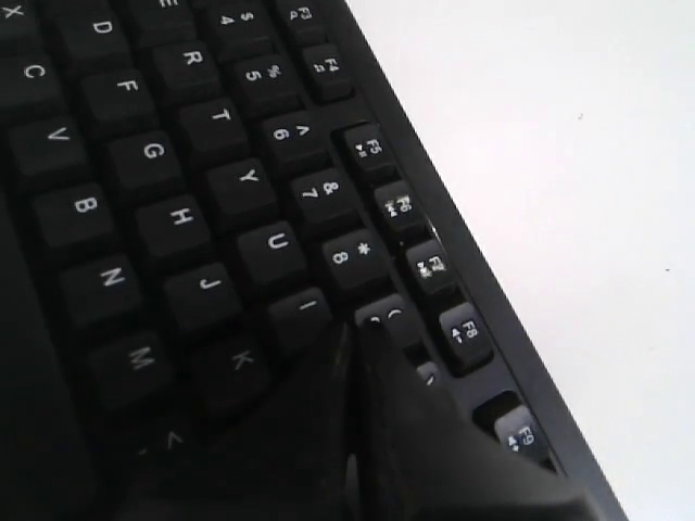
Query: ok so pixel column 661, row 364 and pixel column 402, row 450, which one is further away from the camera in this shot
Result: pixel column 661, row 364
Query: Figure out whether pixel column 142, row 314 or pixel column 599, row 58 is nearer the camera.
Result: pixel column 142, row 314
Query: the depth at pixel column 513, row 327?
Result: 14.6cm
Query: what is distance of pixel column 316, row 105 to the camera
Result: 15.5cm
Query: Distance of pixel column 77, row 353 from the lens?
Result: 11.5cm
